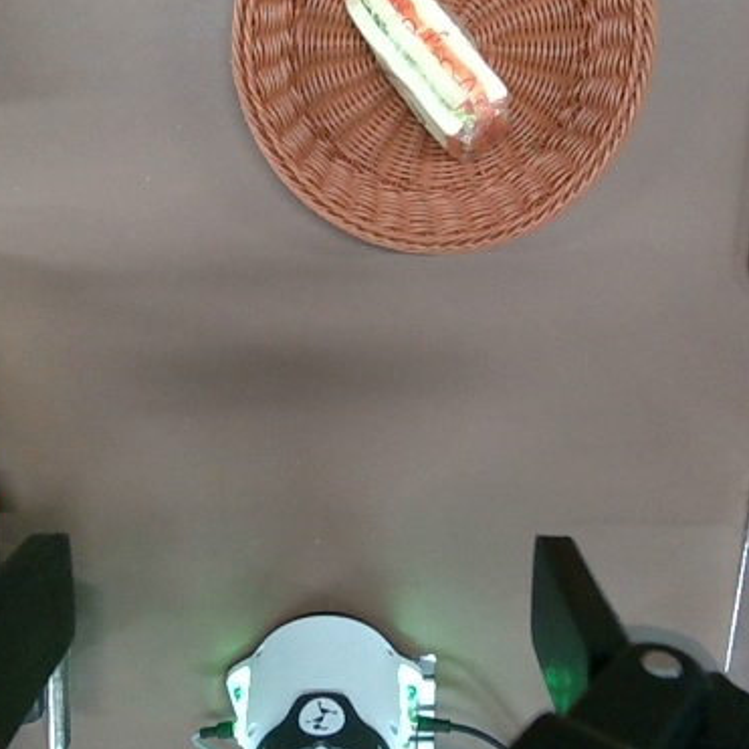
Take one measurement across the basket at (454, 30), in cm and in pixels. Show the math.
True span ≈ 29.0 cm
Edges: (235, 30), (655, 30)
Span in the image = 655 − 235 = 420 px
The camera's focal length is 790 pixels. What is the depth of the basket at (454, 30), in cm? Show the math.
Depth = focal length × true span / span in the image = 790 × 29.0 / 420 = 54.5 cm
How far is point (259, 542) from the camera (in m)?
0.722
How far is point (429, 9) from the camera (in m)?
0.515
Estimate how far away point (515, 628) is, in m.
0.757
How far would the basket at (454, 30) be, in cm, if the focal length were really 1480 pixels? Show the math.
Depth = focal length × true span / span in the image = 1480 × 29.0 / 420 = 102.2 cm
